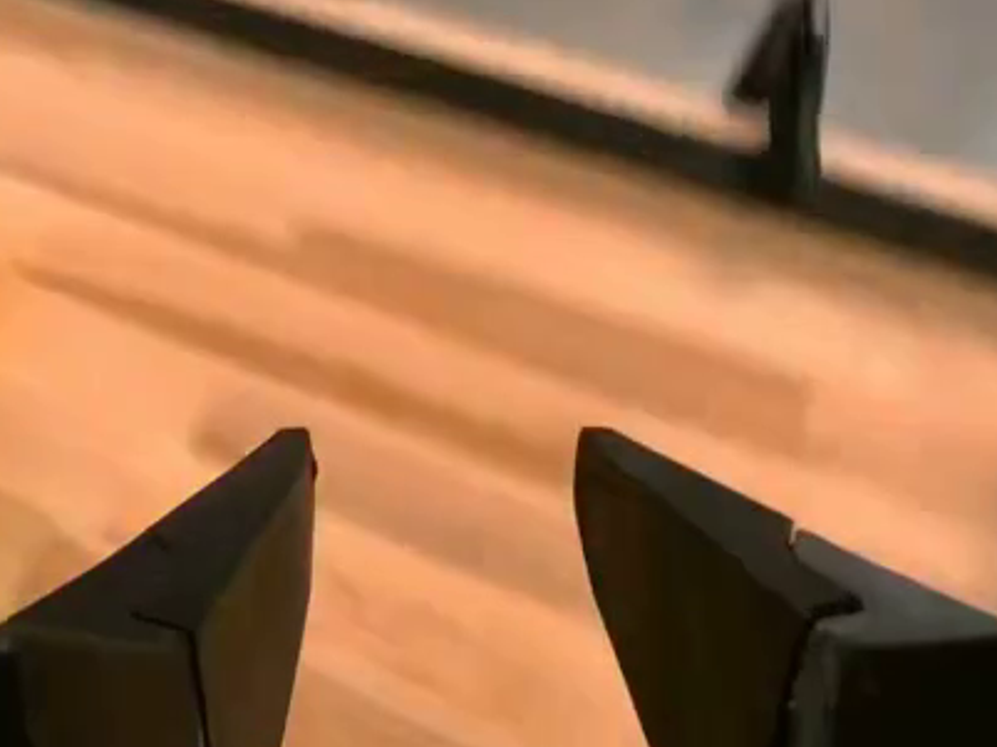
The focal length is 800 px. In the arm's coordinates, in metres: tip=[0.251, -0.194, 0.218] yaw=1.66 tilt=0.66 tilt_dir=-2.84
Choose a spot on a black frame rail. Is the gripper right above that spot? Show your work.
Black frame rail: at (775, 174)
Spot straight below the gripper: (497, 523)
Offset right in the picture ≈ 0.114 m
Offset up in the picture ≈ 0.132 m
Picture right, in the arm's axes = (cos(yaw), sin(yaw)) = (cos(1.66), sin(1.66)) = (-0.089, 0.996)
Picture up, in the arm's axes = (-sin(yaw), cos(yaw)) = (-0.996, -0.089)
Move = offset right × picture right + offset up × picture up = 0.114 × (-0.089, 0.996) + 0.132 × (-0.996, -0.089) = (-0.142, 0.102) m
New position = tip + move = (0.251, -0.194) + (-0.142, 0.102) = (0.109, -0.092) m
Length of the move = √((-0.142)² + 0.102²) = 0.175 m
Lined up (within 0.02 m)? 0.175 ≥ 0.02, so no
